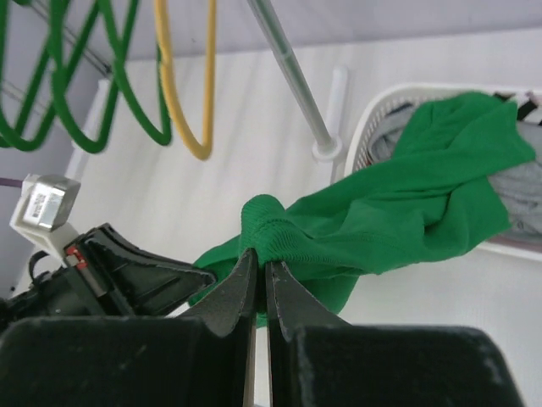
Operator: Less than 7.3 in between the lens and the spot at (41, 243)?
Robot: no
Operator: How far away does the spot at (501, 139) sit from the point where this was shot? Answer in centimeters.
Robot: 41 cm
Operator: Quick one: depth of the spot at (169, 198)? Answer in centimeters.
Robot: 70 cm
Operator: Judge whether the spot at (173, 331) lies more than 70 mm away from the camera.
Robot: no
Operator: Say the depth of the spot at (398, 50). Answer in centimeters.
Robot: 66 cm
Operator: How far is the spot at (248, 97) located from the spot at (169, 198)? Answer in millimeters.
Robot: 280 mm
